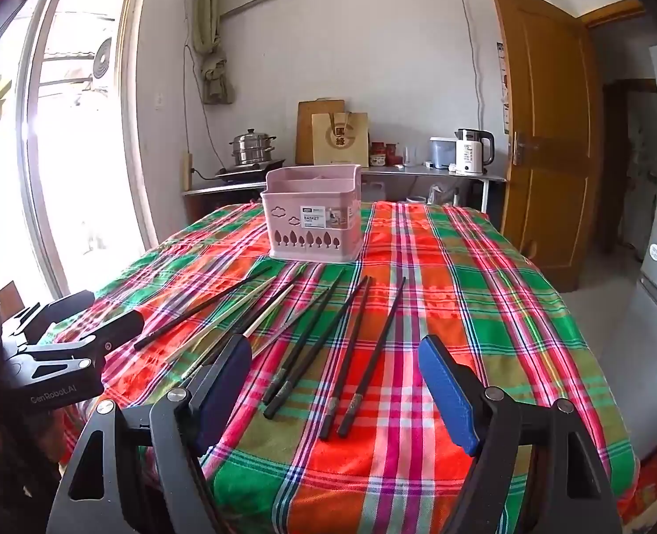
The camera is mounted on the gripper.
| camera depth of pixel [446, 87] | 133.9 cm. |
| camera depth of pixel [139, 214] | 126.0 cm. |
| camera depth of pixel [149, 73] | 98.0 cm. |
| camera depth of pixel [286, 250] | 44.2 cm. |
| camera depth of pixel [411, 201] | 160.7 cm. |
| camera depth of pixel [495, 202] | 123.1 cm. |
